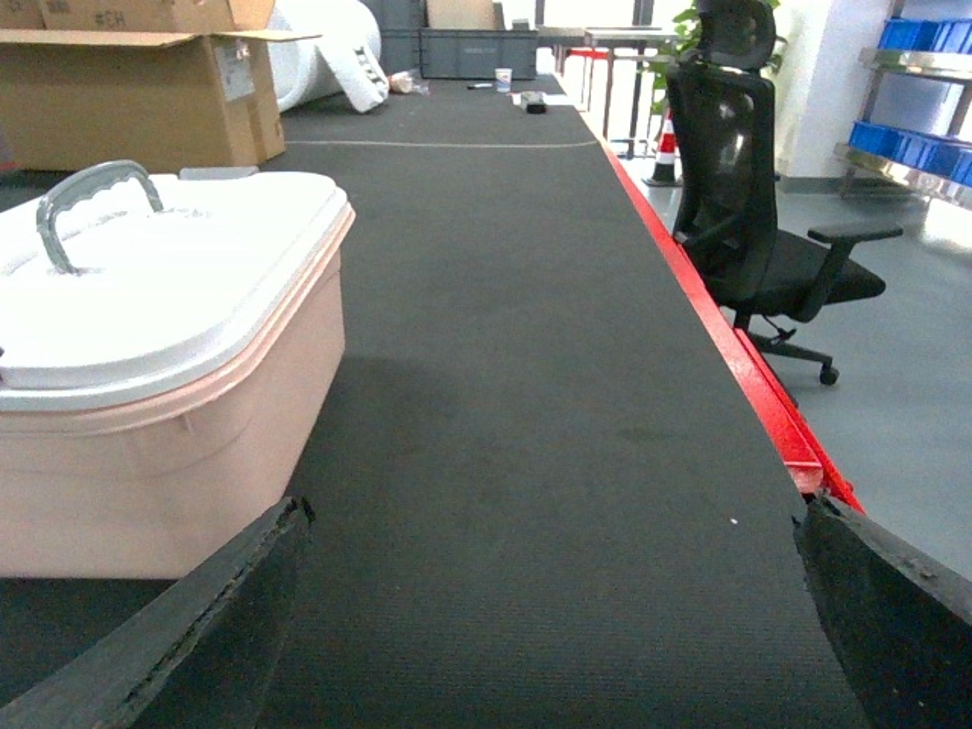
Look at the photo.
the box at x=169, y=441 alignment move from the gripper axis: Left: 15.9 cm and down: 9.3 cm.
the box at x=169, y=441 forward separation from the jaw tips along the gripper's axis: 14.5 cm.
